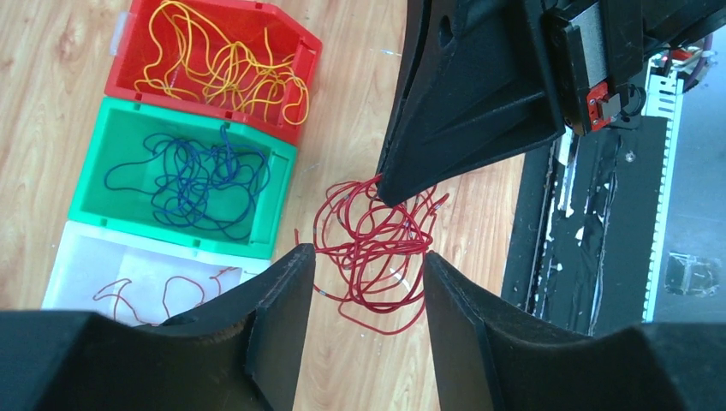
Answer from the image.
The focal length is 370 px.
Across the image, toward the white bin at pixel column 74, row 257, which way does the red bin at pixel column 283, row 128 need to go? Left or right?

Left

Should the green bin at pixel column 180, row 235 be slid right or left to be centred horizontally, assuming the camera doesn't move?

Right

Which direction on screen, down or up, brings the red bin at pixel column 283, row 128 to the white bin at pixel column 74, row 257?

Down

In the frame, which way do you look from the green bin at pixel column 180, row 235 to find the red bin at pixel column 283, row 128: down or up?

Up

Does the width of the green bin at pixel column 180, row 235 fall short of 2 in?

No

